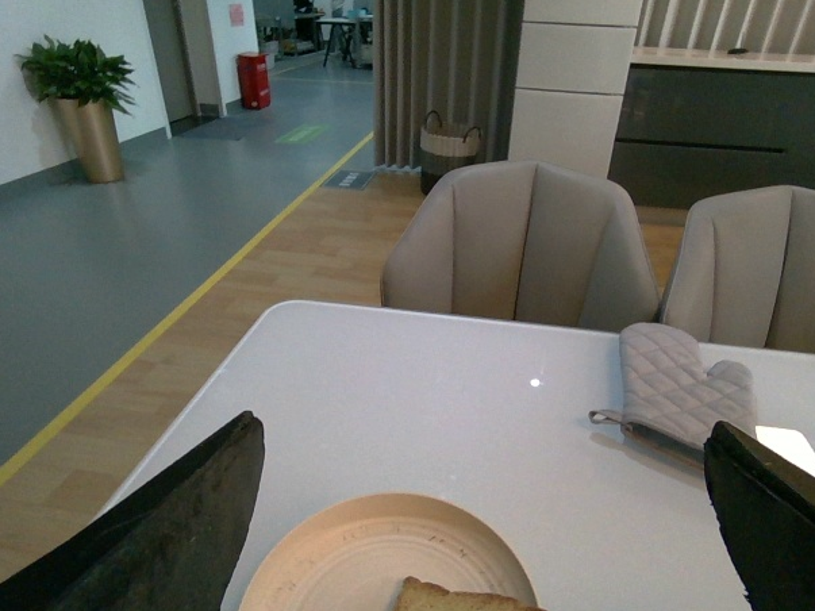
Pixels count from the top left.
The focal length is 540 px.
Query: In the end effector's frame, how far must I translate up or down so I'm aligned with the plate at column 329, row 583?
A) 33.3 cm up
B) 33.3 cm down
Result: B
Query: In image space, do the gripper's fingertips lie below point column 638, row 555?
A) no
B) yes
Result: A
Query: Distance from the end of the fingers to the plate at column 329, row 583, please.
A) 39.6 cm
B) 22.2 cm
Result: A
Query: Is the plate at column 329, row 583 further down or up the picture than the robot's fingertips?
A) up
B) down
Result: B
